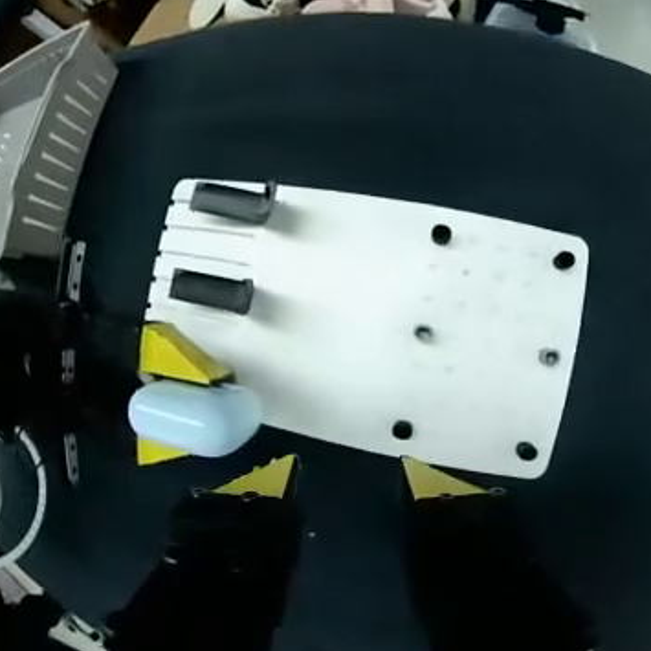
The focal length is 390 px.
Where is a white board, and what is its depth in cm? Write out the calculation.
Pixel: (347, 266)
Opposite edges: (338, 443), (387, 200)
Size in the image = √((387 − 338)² + (443 − 200)²) = 248 px
Physical size ≈ 15.7 cm
Distance from the camera = focal length × physical size ÷ size in the image = 390 × 15.7 ÷ 248 = 24.7 cm
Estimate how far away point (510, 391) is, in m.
0.219
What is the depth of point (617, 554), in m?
0.201
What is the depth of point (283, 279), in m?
0.247
